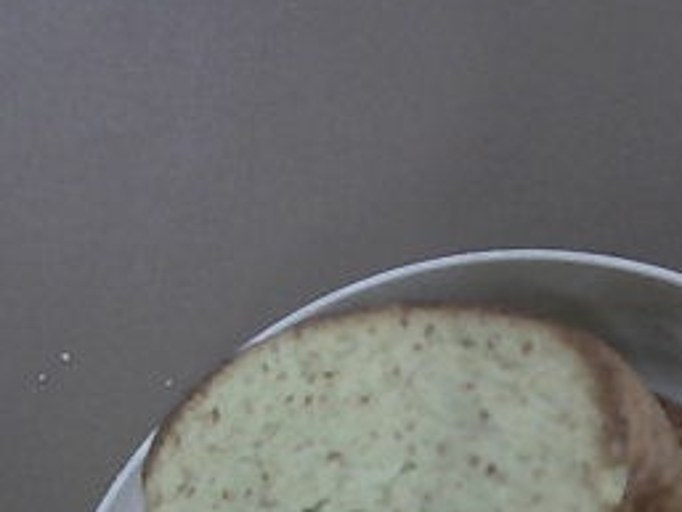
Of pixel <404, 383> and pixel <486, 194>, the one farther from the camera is pixel <486, 194>.
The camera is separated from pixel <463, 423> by 15.8 centimeters.
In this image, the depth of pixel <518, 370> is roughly 15.7 centimeters.
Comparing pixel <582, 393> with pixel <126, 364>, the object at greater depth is pixel <126, 364>.
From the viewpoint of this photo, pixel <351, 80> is 29.6 centimeters away.
